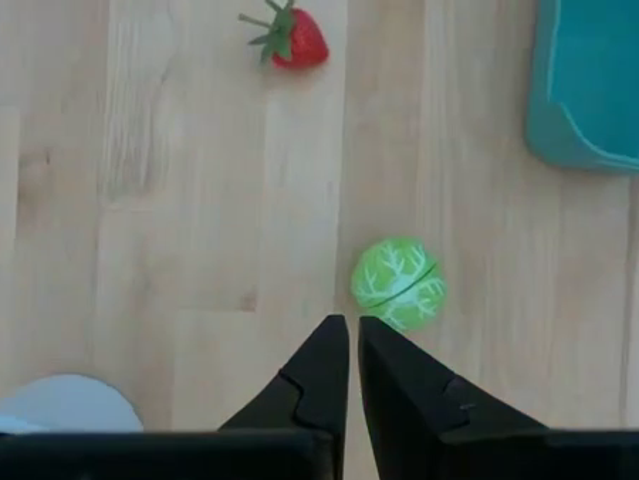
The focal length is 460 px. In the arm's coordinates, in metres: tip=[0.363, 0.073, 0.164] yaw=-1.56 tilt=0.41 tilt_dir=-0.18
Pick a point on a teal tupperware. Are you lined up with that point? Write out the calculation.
Teal tupperware: at (638, 85)
Spot straight below the gripper: (310, 306)
Gap right in the picture ≈ 0.206 m
Gap up in the picture ≈ 0.138 m
Picture right, in the arm's axes = (cos(yaw), sin(yaw)) = (cos(-1.56), sin(-1.56)) = (0.011, -1.000)
Picture up, in the arm's axes = (-sin(yaw), cos(yaw)) = (1.000, 0.011)
Move = gap right · picture right + gap up · picture up = 0.206 · (0.011, -1.000) + 0.138 · (1.000, 0.011) = (0.140, -0.204) m
New position = tip + move = (0.363, 0.073) + (0.140, -0.204) = (0.503, -0.131) m
Length of the move = √(0.140² + (-0.204)²) = 0.247 m
Lined up (within 0.02 m)? 0.247 ≥ 0.02, so no
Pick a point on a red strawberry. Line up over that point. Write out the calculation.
Red strawberry: at (294, 37)
Spot straight below the gripper: (310, 306)
Gap right in the picture ≈ -0.011 m
Gap up in the picture ≈ 0.146 m
Picture right, in the arm's axes = (cos(yaw), sin(yaw)) = (cos(-1.56), sin(-1.56)) = (0.011, -1.000)
Picture up, in the arm's axes = (-sin(yaw), cos(yaw)) = (1.000, 0.011)
Move = gap right · picture right + gap up · picture up = -0.011 · (0.011, -1.000) + 0.146 · (1.000, 0.011) = (0.146, 0.013) m
New position = tip + move = (0.363, 0.073) + (0.146, 0.013) = (0.509, 0.086) m
Length of the move = √(0.146² + 0.013²) = 0.147 m
Lined up before moving (within 0.02 m)? 0.147 ≥ 0.02, so no
